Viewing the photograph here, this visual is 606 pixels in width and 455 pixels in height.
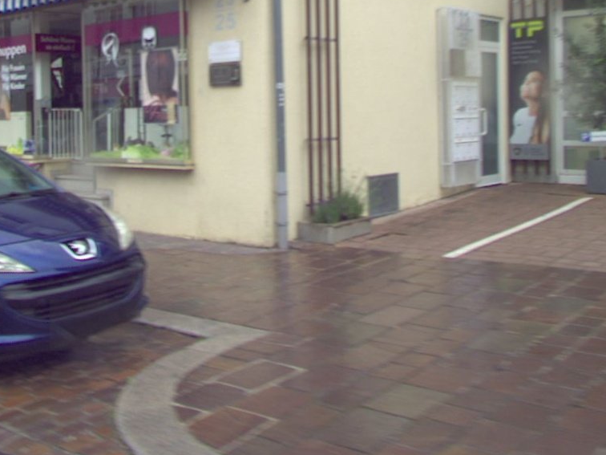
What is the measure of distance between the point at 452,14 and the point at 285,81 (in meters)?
4.01

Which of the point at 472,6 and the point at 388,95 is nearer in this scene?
the point at 388,95

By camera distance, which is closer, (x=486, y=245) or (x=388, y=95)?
(x=486, y=245)

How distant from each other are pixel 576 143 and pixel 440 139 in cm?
280

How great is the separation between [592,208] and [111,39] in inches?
247

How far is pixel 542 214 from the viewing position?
34.5ft

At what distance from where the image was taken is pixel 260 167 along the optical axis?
8644mm

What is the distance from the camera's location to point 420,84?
35.7ft

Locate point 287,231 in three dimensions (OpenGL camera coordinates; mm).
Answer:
(-178, -39, -8657)

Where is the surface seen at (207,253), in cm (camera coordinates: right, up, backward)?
(-107, -28, -895)

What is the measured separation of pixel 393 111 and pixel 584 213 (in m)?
2.52

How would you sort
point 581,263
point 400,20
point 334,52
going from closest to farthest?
1. point 581,263
2. point 334,52
3. point 400,20

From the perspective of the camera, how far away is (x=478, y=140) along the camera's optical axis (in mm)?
11952

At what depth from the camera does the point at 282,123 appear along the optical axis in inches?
338

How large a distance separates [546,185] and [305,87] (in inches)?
222

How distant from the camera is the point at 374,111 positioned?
395 inches

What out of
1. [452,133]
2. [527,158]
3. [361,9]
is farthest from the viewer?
[527,158]

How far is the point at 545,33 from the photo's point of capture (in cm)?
1283

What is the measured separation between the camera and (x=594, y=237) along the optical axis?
28.9 ft

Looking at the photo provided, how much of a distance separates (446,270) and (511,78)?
3507 mm

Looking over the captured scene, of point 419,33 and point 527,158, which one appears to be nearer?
point 419,33

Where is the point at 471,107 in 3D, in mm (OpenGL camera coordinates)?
(2335, 1649, -11692)

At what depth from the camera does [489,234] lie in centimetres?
925
